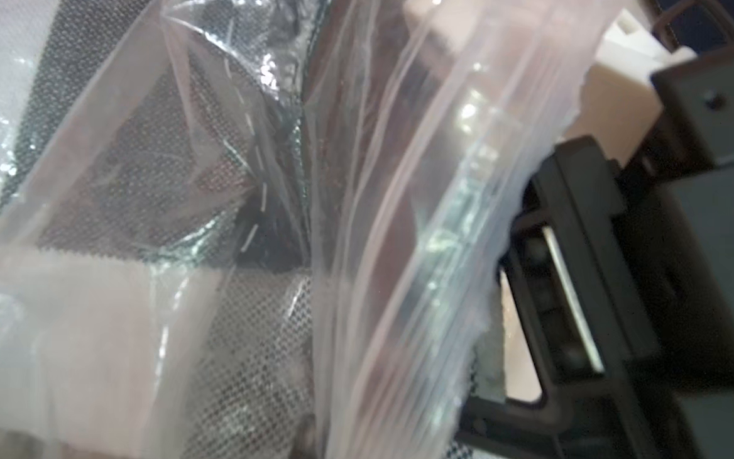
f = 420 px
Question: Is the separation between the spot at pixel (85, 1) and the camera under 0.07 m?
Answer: No

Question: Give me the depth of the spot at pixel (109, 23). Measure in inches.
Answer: 5.6 in

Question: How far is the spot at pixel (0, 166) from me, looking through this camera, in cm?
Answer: 12.4 cm

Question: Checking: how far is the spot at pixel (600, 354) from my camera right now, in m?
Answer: 0.086 m

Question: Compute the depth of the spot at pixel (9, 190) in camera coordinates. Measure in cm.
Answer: 12.3 cm

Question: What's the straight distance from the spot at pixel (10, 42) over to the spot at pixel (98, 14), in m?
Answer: 0.030 m

